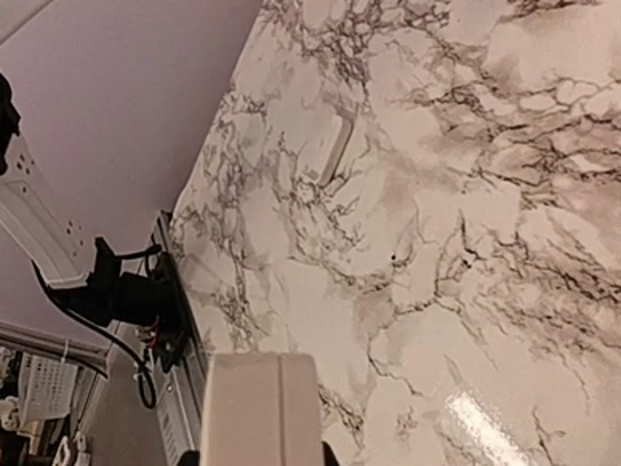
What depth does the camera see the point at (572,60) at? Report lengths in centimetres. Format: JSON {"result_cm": 24.4}
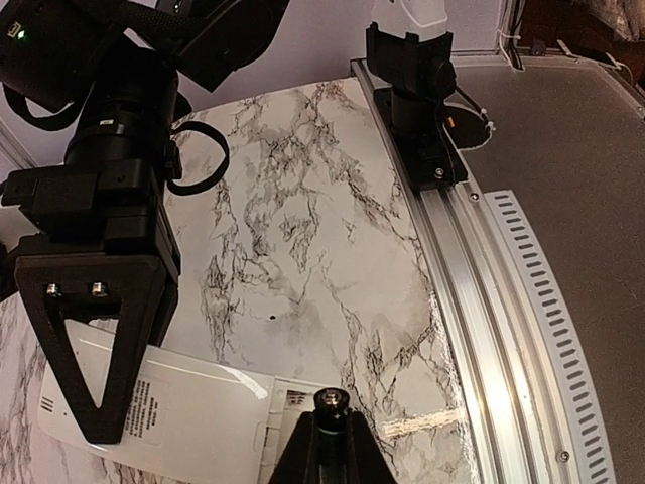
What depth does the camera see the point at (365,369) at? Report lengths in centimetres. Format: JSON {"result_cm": 27.4}
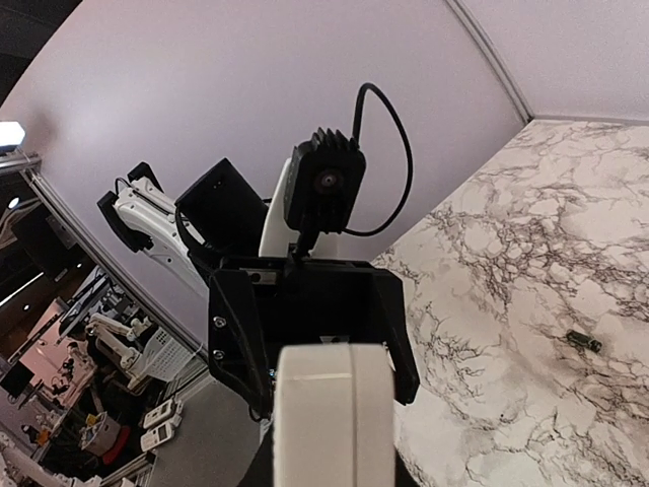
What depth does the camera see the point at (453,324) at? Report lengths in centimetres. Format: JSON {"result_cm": 43.3}
